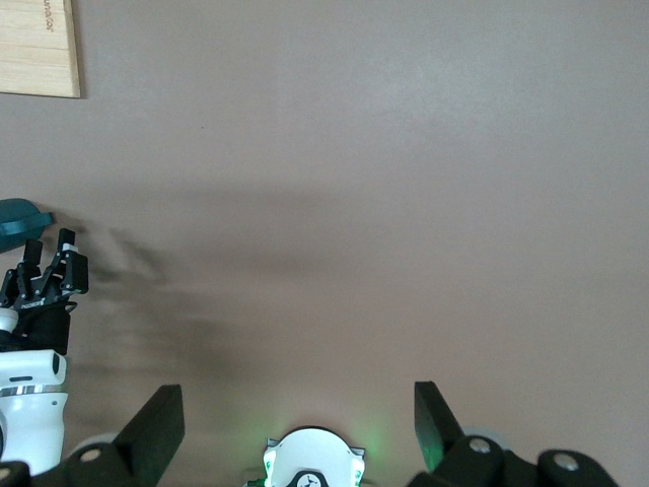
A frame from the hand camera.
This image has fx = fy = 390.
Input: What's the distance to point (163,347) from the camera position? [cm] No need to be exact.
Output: 69
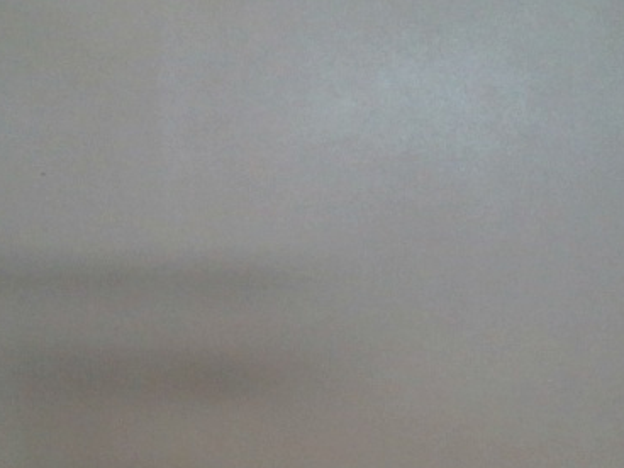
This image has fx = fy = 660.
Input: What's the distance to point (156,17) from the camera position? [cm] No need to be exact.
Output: 60
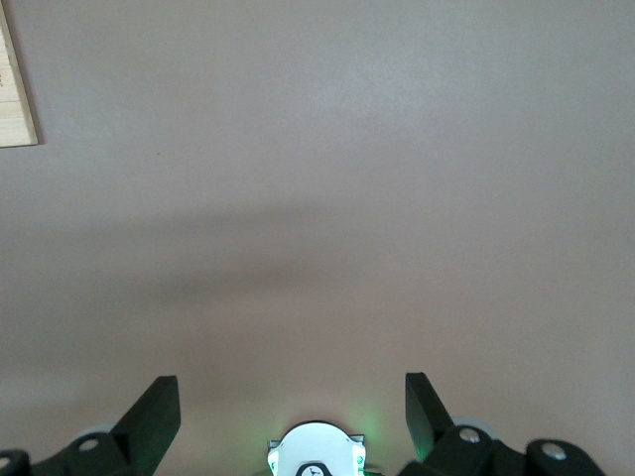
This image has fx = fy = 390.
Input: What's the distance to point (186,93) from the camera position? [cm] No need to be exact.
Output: 58
